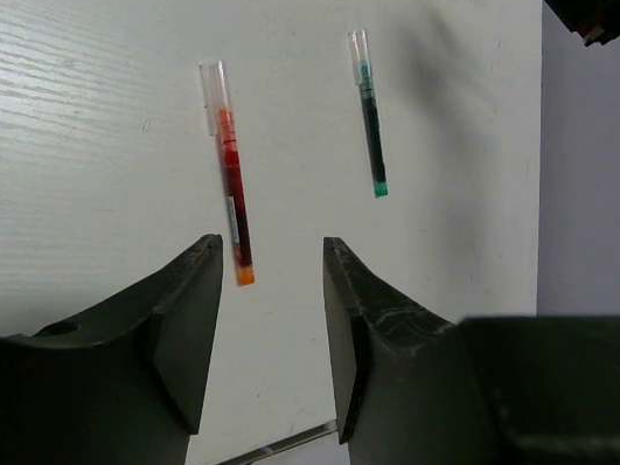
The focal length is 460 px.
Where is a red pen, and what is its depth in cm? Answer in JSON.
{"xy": [220, 111], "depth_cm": 28.3}
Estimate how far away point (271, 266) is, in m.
0.32
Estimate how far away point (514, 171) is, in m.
0.63
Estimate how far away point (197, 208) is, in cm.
27.6
